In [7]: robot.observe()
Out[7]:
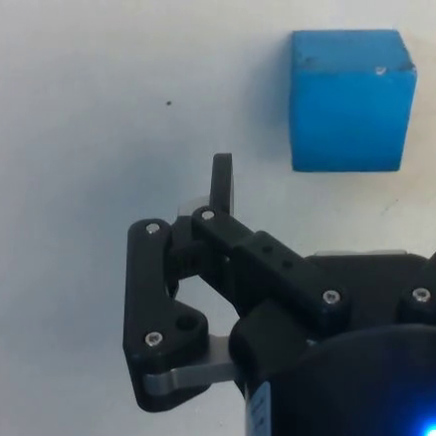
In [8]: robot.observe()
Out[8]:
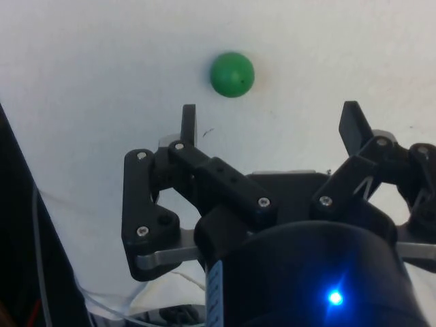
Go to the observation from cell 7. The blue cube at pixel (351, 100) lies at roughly ten inches from the camera.
